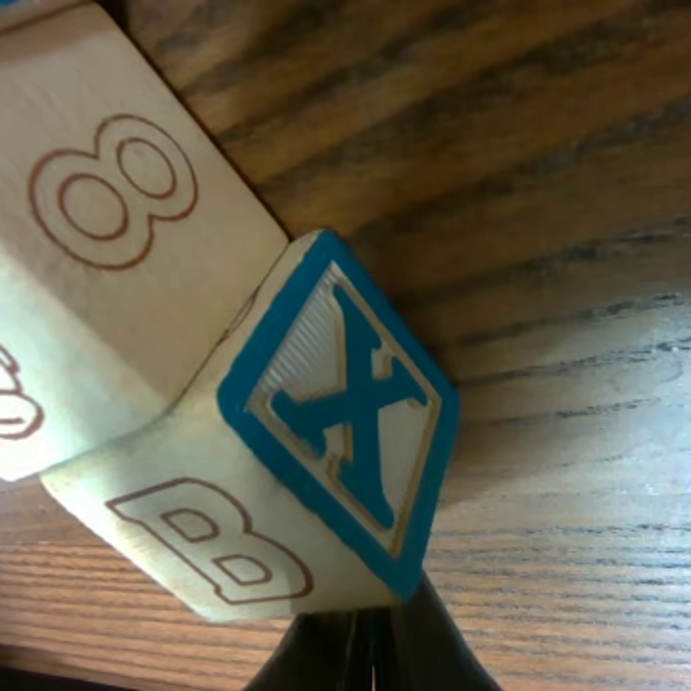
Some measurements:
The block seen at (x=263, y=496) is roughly 4.0 centimetres across.
